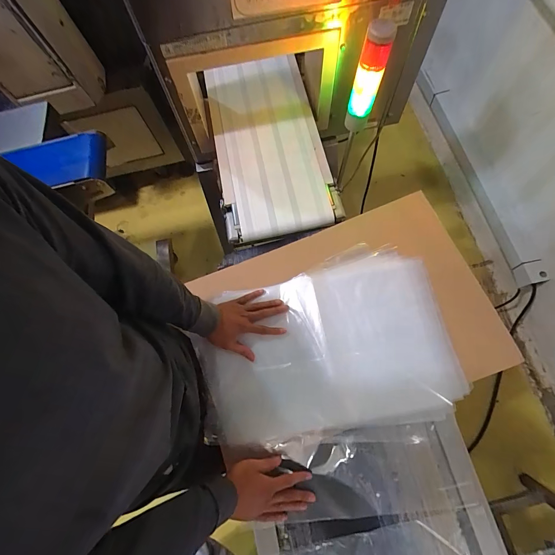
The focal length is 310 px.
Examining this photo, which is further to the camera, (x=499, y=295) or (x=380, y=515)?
(x=499, y=295)

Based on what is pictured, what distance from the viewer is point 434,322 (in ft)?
1.998

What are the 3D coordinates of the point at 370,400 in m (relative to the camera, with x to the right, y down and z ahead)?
(0.178, 0.236, 0.589)

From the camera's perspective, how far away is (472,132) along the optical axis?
1.507 meters

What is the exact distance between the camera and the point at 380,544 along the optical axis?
53.0 centimetres

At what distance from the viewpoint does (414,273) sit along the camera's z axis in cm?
64.2

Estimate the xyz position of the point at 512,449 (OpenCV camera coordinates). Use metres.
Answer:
(0.885, 0.650, 1.157)

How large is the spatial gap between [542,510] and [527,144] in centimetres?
126.7

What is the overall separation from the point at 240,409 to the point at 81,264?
1.362 ft

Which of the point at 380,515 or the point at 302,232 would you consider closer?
the point at 380,515

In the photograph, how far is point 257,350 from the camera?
2.074ft

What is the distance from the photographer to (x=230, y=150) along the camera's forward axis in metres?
0.809

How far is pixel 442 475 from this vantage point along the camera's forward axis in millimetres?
545

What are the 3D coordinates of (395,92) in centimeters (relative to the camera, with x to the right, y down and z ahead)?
(32.1, -50.4, 83.6)

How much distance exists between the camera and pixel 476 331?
620mm

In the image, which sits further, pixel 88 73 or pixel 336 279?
pixel 88 73

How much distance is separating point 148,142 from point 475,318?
141.1 centimetres

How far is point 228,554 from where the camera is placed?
87.3cm

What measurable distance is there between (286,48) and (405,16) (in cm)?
25.0

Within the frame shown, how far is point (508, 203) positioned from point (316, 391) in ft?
3.942

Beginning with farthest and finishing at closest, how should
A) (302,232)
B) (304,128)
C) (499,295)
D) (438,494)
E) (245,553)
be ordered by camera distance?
(499,295) → (245,553) → (304,128) → (302,232) → (438,494)

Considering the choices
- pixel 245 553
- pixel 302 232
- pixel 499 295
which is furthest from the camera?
pixel 499 295

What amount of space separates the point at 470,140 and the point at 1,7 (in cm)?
182.5
